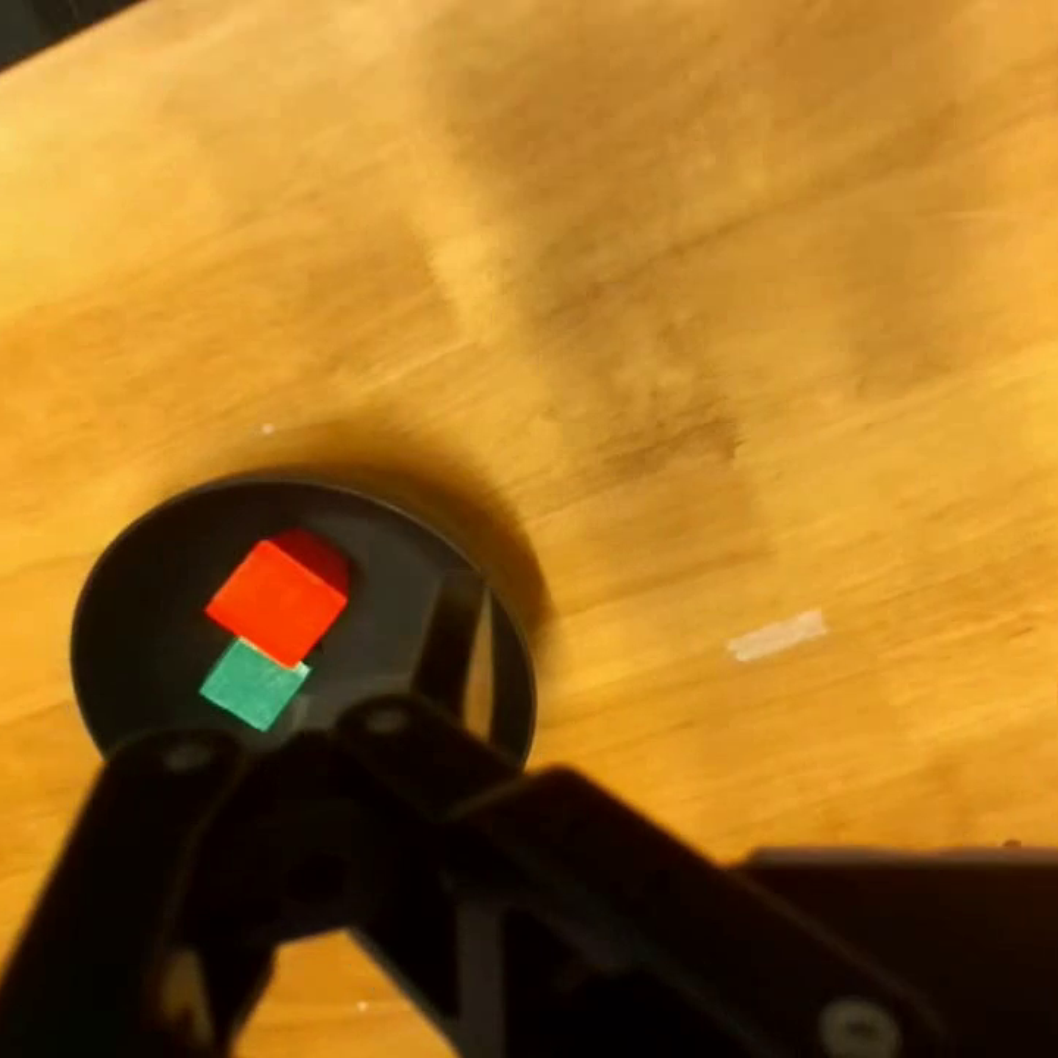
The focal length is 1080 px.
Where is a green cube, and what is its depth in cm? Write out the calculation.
Location: (252, 686)
Edge pixels: (220, 661), (288, 701)
Span in the image = sqrt((288 - 220)^2 + (701 - 661)^2) = 79 px
Physical span ≈ 3.3 cm
Distance = focal length * physical span / span in the image = 1080 * 3.3 / 79 = 45.1 cm
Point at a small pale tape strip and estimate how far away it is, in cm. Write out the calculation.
Location: (776, 635)
Edge pixels: (729, 655), (824, 620)
Span in the image = sqrt((824 - 729)^2 + (655 - 620)^2) = 101 px
Physical span ≈ 4.3 cm
Distance = focal length * physical span / span in the image = 1080 * 4.3 / 101 = 46.0 cm
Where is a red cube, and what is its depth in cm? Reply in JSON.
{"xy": [278, 601], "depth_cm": 43.5}
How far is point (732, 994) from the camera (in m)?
0.071
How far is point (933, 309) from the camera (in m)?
0.399
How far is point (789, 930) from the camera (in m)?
0.076
